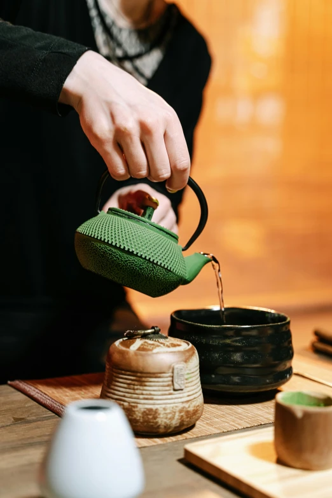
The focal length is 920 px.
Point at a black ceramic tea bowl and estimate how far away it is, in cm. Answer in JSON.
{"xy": [238, 347], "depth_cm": 91.8}
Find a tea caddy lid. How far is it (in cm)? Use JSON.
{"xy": [151, 342], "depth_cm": 84.9}
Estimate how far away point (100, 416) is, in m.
0.66
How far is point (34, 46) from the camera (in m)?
0.97
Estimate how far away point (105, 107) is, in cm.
90.5
